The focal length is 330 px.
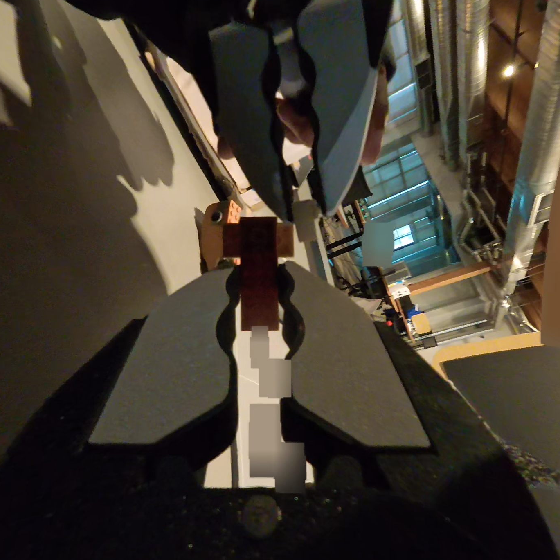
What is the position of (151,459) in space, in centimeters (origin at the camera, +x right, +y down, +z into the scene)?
(-2.4, 3.4, 6.0)

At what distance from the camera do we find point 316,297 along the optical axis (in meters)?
0.105

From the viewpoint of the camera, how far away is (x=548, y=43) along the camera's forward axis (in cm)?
283.3

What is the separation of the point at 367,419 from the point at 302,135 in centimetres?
16.3

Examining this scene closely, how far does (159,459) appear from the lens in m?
0.060

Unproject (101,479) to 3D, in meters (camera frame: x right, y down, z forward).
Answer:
(-0.031, 0.035, 0.055)

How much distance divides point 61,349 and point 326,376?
13.3 cm

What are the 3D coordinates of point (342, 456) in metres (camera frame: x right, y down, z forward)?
(0.011, 0.033, 0.062)

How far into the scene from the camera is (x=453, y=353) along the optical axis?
2.055 ft

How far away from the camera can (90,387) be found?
70mm

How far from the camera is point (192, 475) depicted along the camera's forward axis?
5.6 centimetres

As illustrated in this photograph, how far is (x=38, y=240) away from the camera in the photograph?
6.16 inches

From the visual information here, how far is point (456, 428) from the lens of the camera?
0.068 metres

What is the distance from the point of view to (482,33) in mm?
4699

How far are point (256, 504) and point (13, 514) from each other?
3.9 centimetres

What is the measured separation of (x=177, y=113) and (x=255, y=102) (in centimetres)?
25.7
